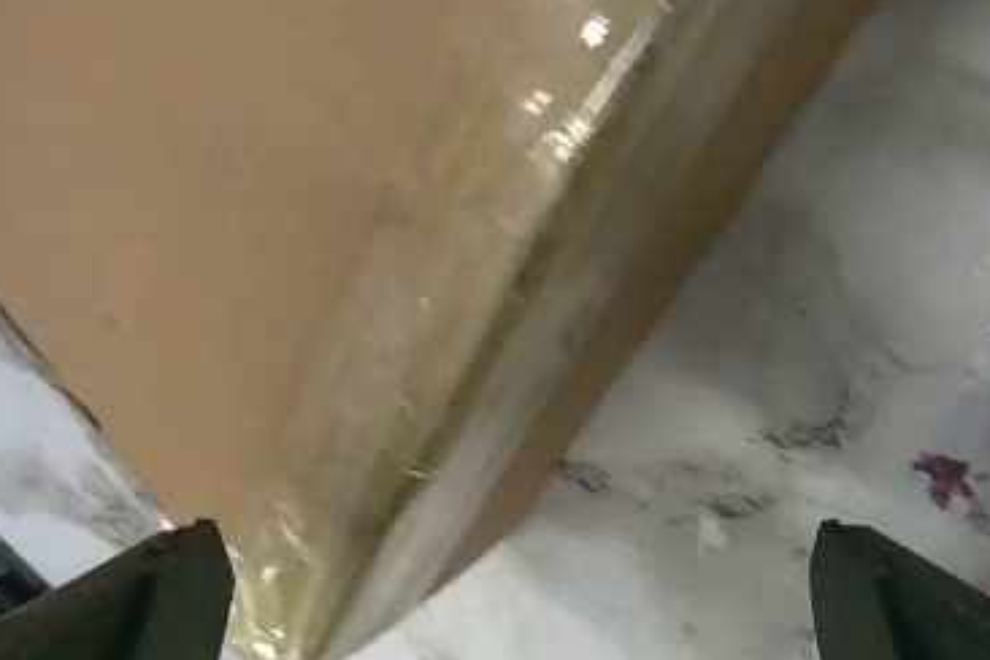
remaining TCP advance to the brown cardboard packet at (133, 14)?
About 5.9 cm
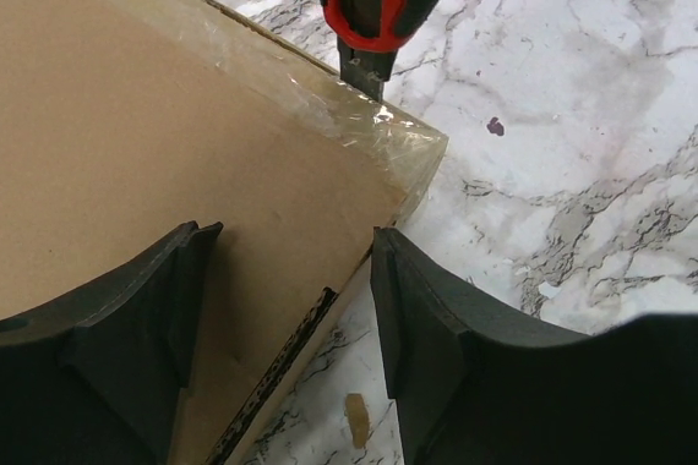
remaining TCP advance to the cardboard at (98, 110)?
About 4.5 cm
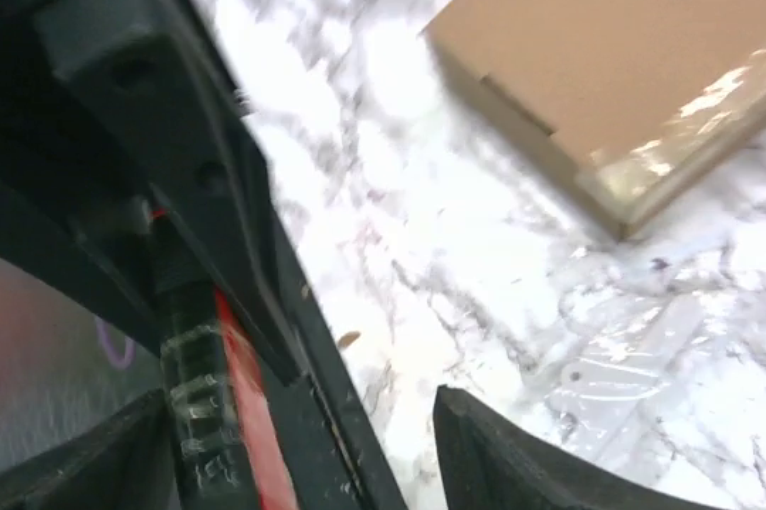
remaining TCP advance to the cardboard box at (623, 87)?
About 21.5 cm
